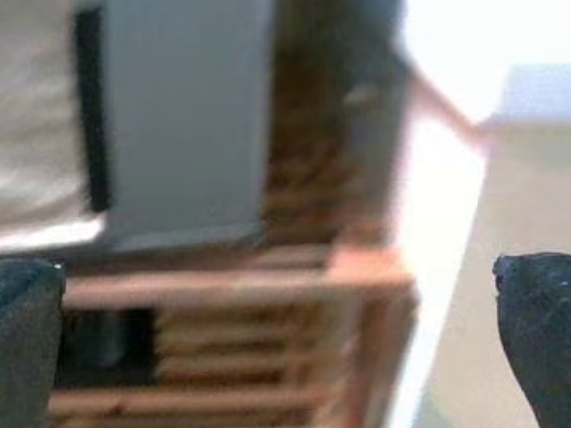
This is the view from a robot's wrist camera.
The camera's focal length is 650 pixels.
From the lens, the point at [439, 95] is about 374 mm away.
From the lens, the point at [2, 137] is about 313 mm away.
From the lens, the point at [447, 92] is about 361 mm away.
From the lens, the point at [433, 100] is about 383 mm away.
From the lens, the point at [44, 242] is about 352 mm away.
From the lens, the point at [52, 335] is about 94 mm away.
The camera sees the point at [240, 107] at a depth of 362 mm.
